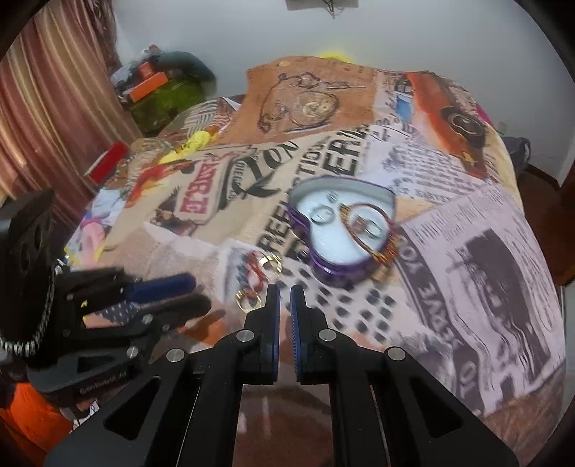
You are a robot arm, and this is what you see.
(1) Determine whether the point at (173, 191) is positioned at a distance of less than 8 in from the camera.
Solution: No.
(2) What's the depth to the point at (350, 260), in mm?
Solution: About 152 mm.
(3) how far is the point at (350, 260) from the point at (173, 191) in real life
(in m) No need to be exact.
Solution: About 0.27 m.
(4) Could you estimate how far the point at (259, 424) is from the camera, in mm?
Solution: About 96 mm.
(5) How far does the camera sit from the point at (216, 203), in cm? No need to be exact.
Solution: About 28 cm.
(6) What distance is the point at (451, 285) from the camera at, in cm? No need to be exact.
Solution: About 14 cm.
